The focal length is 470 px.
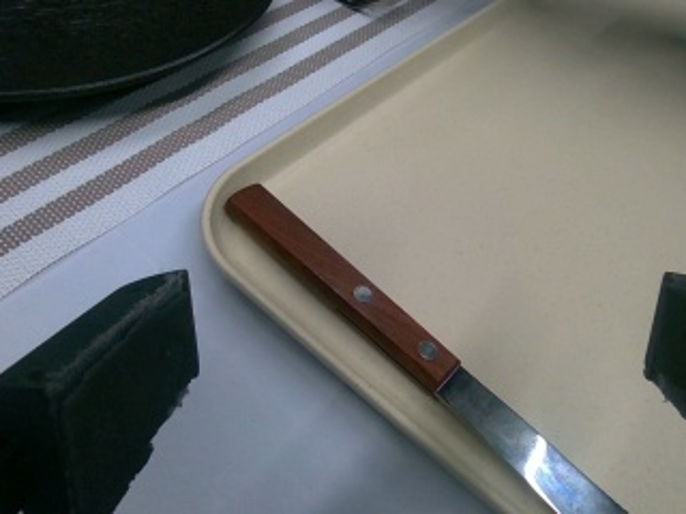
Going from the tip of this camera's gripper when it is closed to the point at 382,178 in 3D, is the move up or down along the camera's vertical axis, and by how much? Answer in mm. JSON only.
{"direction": "up", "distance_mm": 40}

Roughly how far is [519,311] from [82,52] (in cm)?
21.9

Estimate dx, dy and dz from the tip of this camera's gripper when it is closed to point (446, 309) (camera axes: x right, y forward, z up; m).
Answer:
(0.018, 0.049, -0.011)

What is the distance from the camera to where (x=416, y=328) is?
0.145 meters

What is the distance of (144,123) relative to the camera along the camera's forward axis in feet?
0.686

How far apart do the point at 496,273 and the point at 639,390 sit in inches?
2.43

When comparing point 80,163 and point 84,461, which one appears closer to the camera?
point 84,461

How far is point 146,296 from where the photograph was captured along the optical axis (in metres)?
0.077

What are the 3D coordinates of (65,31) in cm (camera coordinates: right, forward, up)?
(-13.1, 23.0, 10.7)

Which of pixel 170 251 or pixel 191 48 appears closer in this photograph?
pixel 170 251

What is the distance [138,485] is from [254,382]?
4.0cm

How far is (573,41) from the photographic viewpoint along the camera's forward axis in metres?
0.270

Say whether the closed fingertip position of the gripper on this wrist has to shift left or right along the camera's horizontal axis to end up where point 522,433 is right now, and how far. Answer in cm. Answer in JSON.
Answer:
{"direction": "right", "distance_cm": 3.4}

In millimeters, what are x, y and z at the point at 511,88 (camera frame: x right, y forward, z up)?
(89, 238, 88)

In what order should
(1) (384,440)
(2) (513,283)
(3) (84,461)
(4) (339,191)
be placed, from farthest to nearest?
(4) (339,191) → (2) (513,283) → (1) (384,440) → (3) (84,461)

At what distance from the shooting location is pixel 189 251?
0.172m

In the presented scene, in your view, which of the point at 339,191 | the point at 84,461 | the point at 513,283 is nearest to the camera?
the point at 84,461

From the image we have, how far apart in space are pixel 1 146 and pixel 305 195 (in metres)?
0.124

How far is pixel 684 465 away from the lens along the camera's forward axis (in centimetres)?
13.4

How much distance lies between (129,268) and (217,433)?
6.7 cm

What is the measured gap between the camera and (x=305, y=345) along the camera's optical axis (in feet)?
0.471

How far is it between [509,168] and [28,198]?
0.194 m

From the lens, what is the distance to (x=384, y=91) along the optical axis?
0.222 meters

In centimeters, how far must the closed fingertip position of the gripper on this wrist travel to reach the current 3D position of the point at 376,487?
6.1

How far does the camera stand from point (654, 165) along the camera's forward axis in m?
0.213

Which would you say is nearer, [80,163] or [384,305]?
[384,305]

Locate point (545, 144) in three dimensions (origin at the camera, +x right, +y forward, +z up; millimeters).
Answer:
(97, 215, 54)
